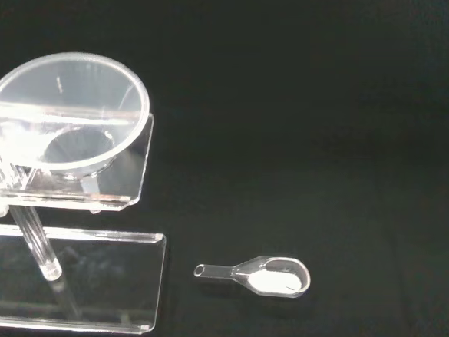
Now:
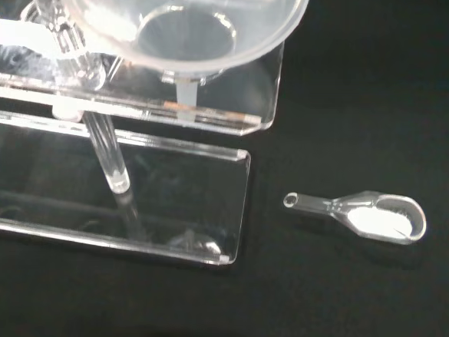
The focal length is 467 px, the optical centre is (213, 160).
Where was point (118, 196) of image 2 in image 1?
[52, 283]
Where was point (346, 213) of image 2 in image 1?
[246, 277]
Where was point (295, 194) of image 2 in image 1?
[202, 265]
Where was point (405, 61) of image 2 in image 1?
[288, 151]
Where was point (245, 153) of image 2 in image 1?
[161, 235]
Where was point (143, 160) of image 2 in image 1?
[73, 251]
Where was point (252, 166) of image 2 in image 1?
[167, 246]
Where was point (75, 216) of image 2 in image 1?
[14, 305]
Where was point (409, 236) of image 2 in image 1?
[299, 289]
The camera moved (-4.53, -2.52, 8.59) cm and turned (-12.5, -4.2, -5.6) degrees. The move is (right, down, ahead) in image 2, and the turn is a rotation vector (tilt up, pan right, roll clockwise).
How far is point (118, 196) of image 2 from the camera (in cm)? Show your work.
Same point in image 1: (52, 283)
Lens distortion: small
With the camera's turn undone = (52, 283) rotated by (12.5, 4.2, 5.6) degrees = (88, 163)
Parallax in y = 163 - 196 = -33 px
Pixels from centre = 163 - 160 = 3 px
Depth = (focal length · move down - pixels from centre · move ahead) / parallax = (467 · (-2.52) - 3 · 8.59) / (-33) = (-1176.84 - 25.77) / (-33) = -1202.61 / (-33) = 36.4 cm
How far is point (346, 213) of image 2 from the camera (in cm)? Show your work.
Same point in image 1: (246, 277)
Lens distortion: small
With the camera's turn undone = (246, 277) rotated by (12.5, 4.2, 5.6) degrees = (273, 178)
Parallax in x = 273 - 346 = -73 px
Pixels from centre = 273 - 213 = 60 px
Depth = (focal length · move right - pixels from centre · move ahead) / parallax = (467 · (-4.53) - 60 · 8.59) / (-73) = (-2115.51 - 515.4) / (-73) = -2630.91 / (-73) = 36.0 cm
